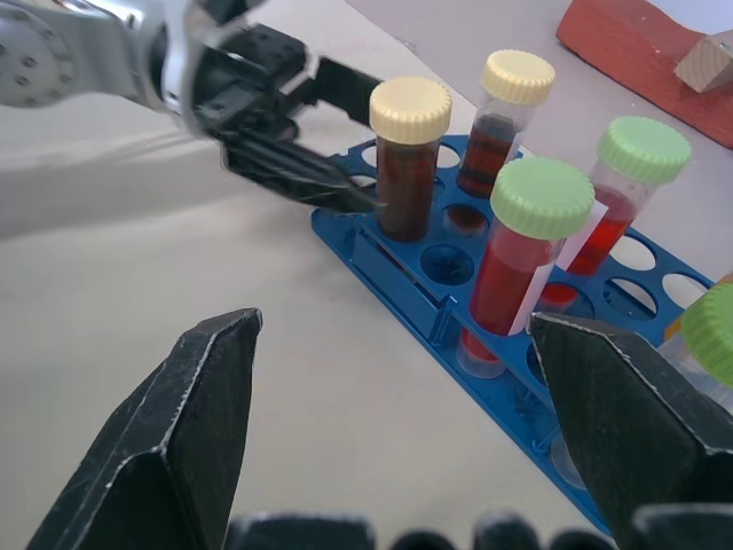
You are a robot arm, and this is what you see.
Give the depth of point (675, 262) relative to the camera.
25 cm

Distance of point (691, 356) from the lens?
14 cm

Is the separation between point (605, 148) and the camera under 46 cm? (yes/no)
yes

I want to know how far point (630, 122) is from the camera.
19 cm

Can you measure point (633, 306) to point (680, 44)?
37 cm

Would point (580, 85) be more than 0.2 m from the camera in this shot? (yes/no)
yes

